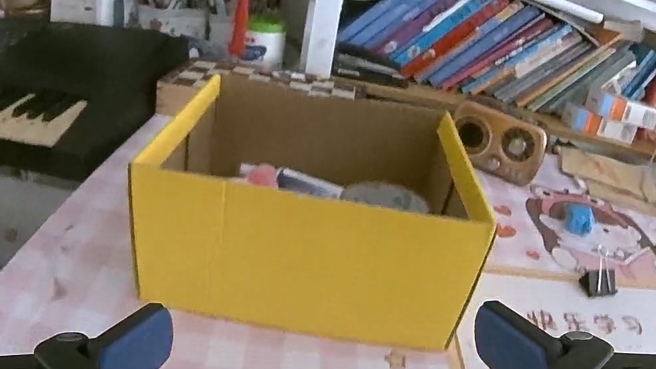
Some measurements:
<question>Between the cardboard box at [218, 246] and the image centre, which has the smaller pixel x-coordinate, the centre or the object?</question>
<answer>The object.</answer>
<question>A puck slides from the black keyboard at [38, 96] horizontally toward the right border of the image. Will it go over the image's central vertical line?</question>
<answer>Yes.</answer>
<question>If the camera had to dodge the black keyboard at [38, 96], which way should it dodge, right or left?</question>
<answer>Right.</answer>
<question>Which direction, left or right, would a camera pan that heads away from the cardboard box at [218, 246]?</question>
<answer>Right.</answer>
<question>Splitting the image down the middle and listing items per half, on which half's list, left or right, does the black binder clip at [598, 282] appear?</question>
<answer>Right.</answer>
